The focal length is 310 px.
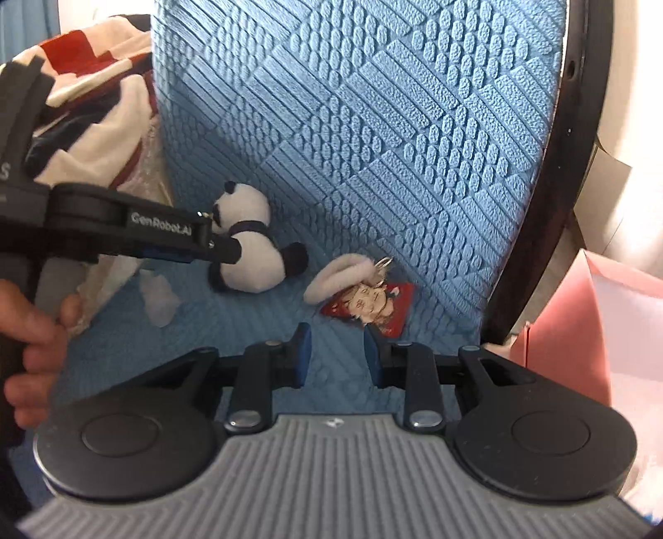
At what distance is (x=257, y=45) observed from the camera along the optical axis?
7.83 inches

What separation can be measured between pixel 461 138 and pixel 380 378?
16.4 cm

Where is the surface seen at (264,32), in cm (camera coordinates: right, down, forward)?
(-5.6, -17.4, 19.1)

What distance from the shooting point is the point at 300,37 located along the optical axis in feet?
0.61

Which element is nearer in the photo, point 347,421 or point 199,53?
point 347,421

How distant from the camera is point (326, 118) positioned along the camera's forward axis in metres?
0.22

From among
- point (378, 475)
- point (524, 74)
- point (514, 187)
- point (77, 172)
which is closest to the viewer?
point (378, 475)

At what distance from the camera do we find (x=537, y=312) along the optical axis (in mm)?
231

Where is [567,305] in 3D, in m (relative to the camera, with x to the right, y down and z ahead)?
(0.153, 0.034, 0.159)

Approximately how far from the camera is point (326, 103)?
212 millimetres

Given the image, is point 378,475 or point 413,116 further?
point 413,116

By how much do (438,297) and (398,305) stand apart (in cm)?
3.8

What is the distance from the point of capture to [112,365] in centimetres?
21.3

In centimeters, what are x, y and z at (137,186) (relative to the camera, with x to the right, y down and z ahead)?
(-21.2, -7.3, 27.3)

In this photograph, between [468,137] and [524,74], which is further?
[468,137]

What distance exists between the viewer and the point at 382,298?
0.852ft

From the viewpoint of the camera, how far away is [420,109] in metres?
0.19

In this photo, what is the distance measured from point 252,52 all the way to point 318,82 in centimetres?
6.5

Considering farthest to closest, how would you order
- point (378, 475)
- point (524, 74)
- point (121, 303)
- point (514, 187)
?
point (121, 303)
point (514, 187)
point (524, 74)
point (378, 475)

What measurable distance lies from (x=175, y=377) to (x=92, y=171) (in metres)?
0.27

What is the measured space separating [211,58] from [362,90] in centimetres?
14.5

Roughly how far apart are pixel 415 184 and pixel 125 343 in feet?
0.96

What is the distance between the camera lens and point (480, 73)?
0.496ft
